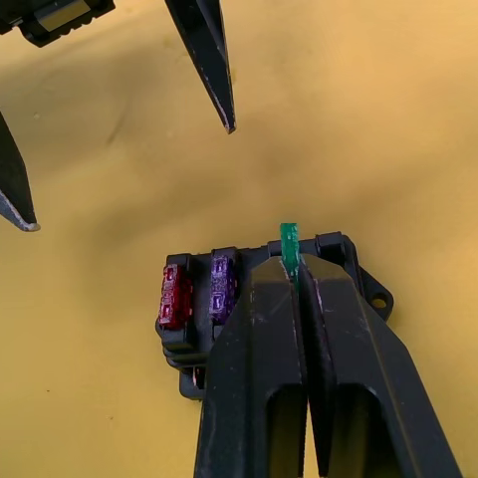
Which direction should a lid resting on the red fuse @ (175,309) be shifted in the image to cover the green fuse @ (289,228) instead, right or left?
right
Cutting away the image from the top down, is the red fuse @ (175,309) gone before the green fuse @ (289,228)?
no
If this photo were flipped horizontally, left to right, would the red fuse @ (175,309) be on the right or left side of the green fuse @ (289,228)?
right
